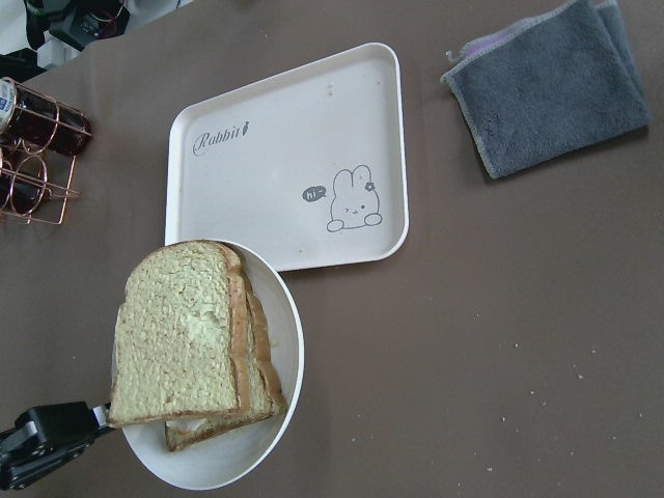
Depth-wise, which is further back, pixel (629, 448) or pixel (429, 341)? Answer: pixel (429, 341)
Depth reading at pixel (341, 81), in inches? Answer: 19.8
Depth-wise, pixel (306, 358) or pixel (528, 52): which comes first? Answer: pixel (528, 52)
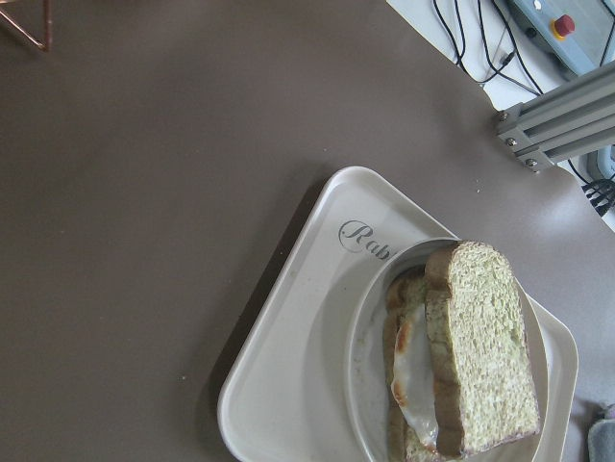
Depth-wise, which is further back, pixel (245, 352) or pixel (8, 396)? Answer: pixel (245, 352)
Depth reading at pixel (135, 179), in inches? Answer: 10.5
Depth-wise, pixel (570, 106) or pixel (270, 70): which comes first? Answer: pixel (270, 70)
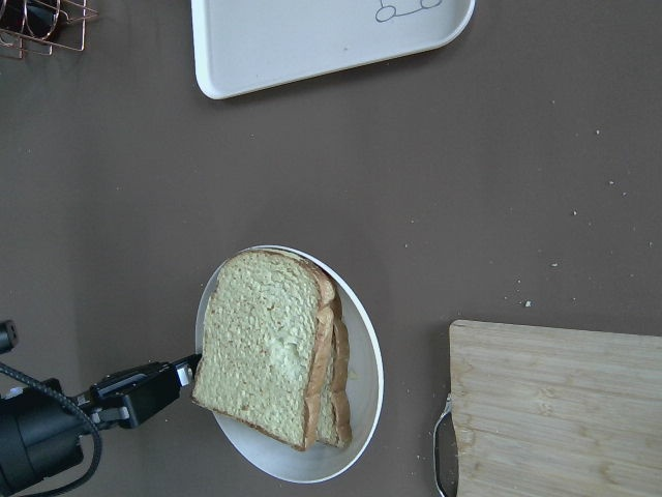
Depth-wise, which is further back, pixel (435, 193) or pixel (7, 88)? Answer: pixel (7, 88)
Depth reading at pixel (161, 318), in inches? Answer: 24.2
Depth-wise, pixel (622, 214) or pixel (340, 456): which comes first? Answer: pixel (622, 214)
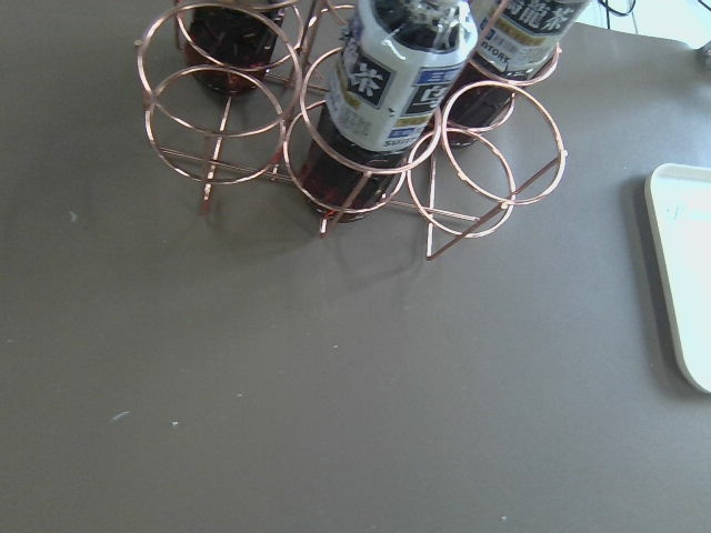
Depth-wise, which is further back, pixel (383, 300) or pixel (496, 130)? Answer: pixel (496, 130)
Depth reading at pixel (302, 324), in inches? Answer: 14.6
Depth-wise, pixel (98, 287) or pixel (681, 498): which comes first? Answer: pixel (98, 287)
